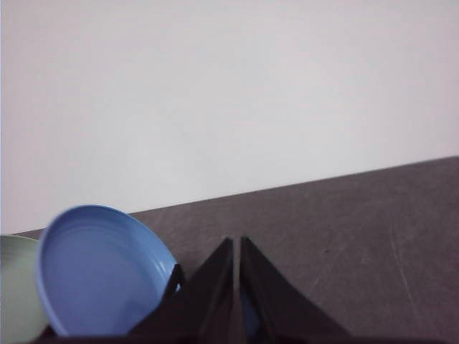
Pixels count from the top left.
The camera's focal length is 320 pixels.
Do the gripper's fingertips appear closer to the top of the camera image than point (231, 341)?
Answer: yes
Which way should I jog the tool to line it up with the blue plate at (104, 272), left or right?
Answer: left
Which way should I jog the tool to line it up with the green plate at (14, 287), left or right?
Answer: left
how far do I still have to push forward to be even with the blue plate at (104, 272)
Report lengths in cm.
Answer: 18.1 cm
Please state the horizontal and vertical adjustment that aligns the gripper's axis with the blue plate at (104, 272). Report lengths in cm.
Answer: left: 14.1 cm; down: 15.5 cm
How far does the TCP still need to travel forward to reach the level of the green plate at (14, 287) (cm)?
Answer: 22.0 cm
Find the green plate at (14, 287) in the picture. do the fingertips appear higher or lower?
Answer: higher
